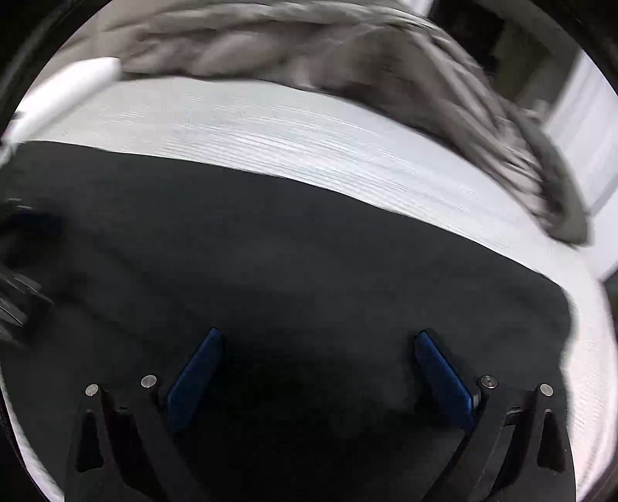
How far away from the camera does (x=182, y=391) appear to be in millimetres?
66

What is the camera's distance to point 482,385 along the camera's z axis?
62 millimetres
